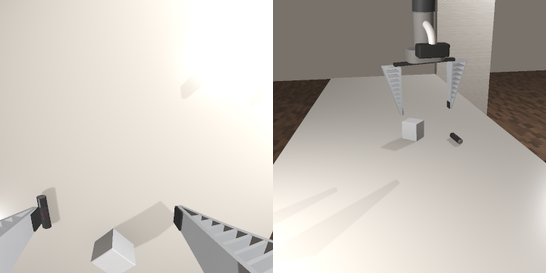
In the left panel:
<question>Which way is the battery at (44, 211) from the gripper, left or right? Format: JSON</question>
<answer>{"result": "left"}</answer>
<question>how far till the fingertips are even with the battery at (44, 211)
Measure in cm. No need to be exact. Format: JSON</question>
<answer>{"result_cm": 10}</answer>
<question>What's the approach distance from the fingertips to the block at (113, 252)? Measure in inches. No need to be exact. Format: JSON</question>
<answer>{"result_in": 2}</answer>
